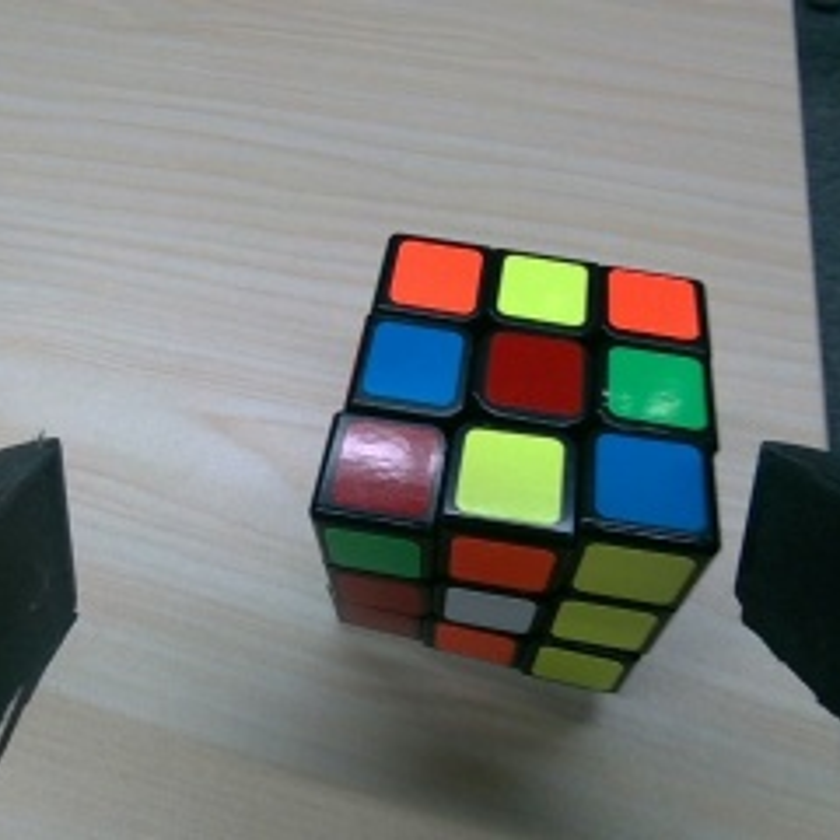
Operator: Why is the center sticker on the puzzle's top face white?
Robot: The center sticker on the top face is actually dark red, not white.
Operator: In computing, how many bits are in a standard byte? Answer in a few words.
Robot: Eight bits
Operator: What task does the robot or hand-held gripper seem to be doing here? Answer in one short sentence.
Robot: It seems to be lining up its open jaws to grasp a puzzle cube.
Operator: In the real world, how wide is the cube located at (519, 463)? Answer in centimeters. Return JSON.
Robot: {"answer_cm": 5.4}
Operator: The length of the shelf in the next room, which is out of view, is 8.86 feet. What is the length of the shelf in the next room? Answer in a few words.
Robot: 8.86 feet
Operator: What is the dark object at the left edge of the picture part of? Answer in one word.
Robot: Gripper
